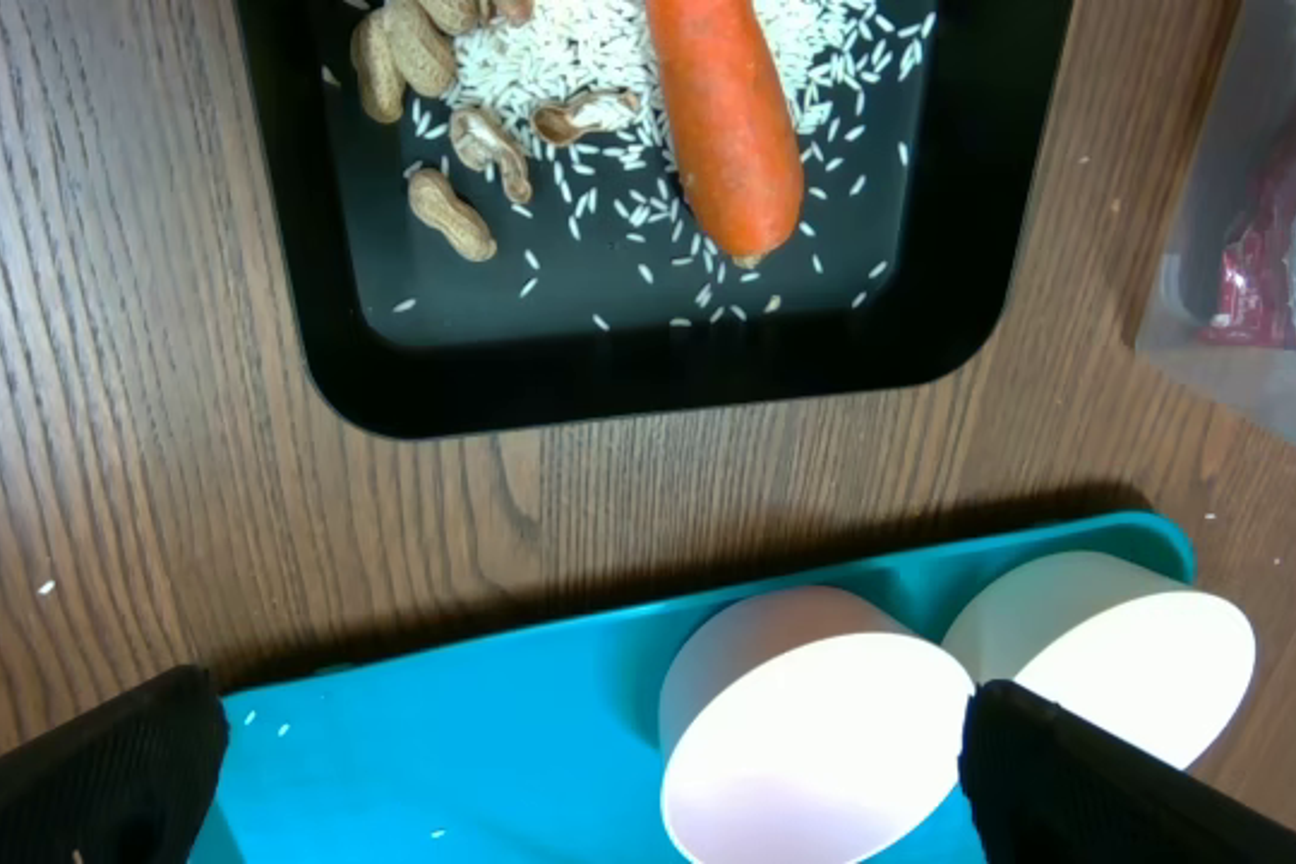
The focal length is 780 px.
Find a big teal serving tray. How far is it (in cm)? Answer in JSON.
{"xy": [462, 752], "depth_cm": 30.1}
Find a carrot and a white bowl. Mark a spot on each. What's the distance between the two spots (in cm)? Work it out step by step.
Carrot: pixel (728, 111), depth ≈ 18.6 cm
White bowl: pixel (1124, 644), depth ≈ 28.1 cm
Difference in the image plane ≈ 22.2 cm
Depth difference = 28.1 − 18.6 = 9.5 cm
Distance = √(difference in the image plane² + depth difference²) = √(22.2² + 9.5²) = 24.1 cm
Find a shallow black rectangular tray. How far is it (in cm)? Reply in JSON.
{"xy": [505, 361], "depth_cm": 22.9}
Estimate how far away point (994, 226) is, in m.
0.210
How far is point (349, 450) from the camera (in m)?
0.240
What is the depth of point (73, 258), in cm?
20.1
